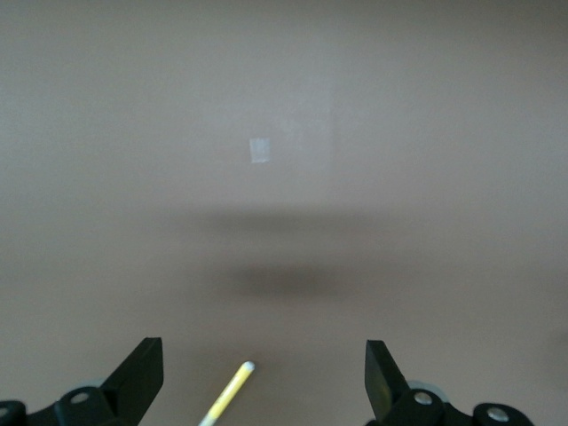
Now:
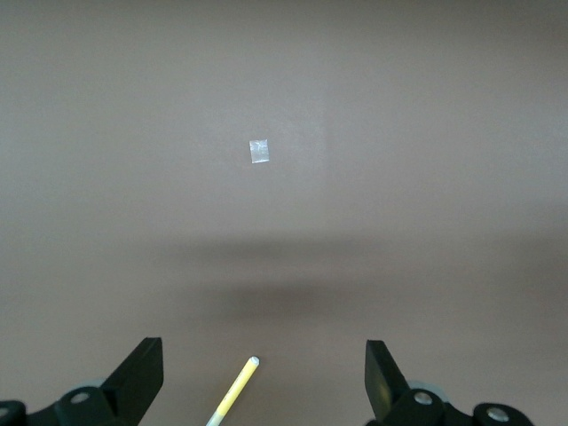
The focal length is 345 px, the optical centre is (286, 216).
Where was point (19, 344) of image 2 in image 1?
[15, 338]
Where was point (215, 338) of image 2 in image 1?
[210, 341]
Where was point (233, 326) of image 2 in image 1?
[229, 329]
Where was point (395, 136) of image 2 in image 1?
[406, 137]
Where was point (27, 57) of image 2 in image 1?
[16, 43]
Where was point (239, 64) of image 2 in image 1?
[240, 55]
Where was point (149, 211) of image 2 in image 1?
[144, 210]
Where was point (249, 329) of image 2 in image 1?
[245, 333]
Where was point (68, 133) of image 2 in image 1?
[60, 126]
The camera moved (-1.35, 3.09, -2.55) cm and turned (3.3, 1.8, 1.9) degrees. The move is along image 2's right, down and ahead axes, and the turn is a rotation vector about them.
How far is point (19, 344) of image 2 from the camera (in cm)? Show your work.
Match in image 1: (15, 338)
Lens distortion: small
Without the rotation = (15, 338) rotated by (-3.3, -1.8, -1.9) degrees = (-5, 374)
Parallax in y = 374 - 344 = 30 px
Pixels from centre = 374 - 216 = 158 px
Depth = (focal length * move down - pixels from centre * move ahead) / parallax = (345 * 3.09 - 158 * (-2.55)) / 30 = (1066.05 - (-402.9)) / 30 = 1468.95 / 30 = 49.0 cm
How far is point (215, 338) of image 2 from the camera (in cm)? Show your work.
Match in image 1: (210, 341)
Lens distortion: small
Without the rotation = (210, 341) rotated by (-3.3, -1.8, -1.9) degrees = (201, 368)
Parallax in y = 368 - 338 = 30 px
Pixels from centre = 368 - 216 = 152 px
Depth = (focal length * move down - pixels from centre * move ahead) / parallax = (345 * 3.09 - 152 * (-2.55)) / 30 = (1066.05 - (-387.6)) / 30 = 1453.65 / 30 = 48.5 cm
